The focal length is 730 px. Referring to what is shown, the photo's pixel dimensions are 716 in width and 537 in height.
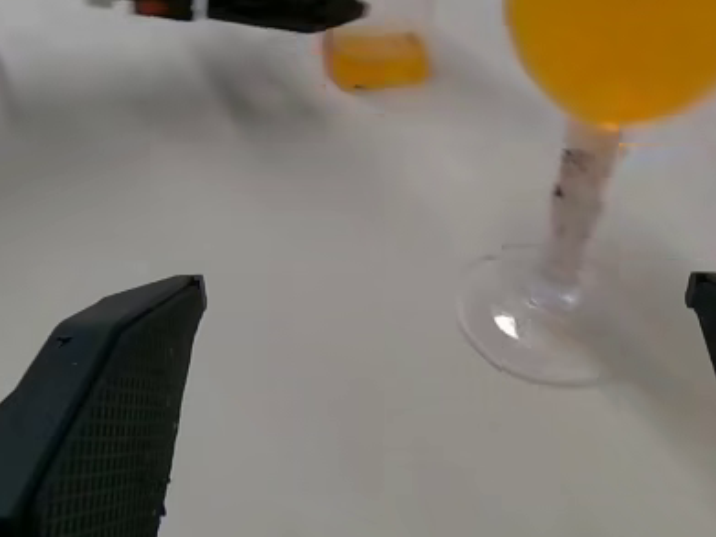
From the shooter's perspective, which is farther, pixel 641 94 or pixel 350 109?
pixel 350 109

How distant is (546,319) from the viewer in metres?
0.251

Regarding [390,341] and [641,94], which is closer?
[641,94]

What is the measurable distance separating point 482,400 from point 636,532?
2.22 inches

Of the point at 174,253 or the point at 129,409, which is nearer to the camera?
the point at 129,409

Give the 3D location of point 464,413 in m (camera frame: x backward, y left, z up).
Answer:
(-0.222, -0.032, -0.044)

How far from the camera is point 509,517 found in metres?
0.196

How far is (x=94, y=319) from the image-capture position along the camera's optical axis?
80 mm

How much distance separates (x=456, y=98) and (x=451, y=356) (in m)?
0.178

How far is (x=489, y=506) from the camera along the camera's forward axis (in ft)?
0.649

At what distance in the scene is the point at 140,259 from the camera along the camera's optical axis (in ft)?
0.873

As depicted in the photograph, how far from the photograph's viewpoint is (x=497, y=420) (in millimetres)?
220

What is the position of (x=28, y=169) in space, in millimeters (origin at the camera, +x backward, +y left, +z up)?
(-306, 140, 42)

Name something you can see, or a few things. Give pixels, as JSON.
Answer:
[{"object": "wine glass", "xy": [605, 123]}, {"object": "table", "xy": [312, 506]}]

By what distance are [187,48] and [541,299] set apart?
0.832 feet

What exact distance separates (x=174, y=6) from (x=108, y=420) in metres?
0.276

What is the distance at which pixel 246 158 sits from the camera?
0.314 meters

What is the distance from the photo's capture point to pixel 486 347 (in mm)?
240
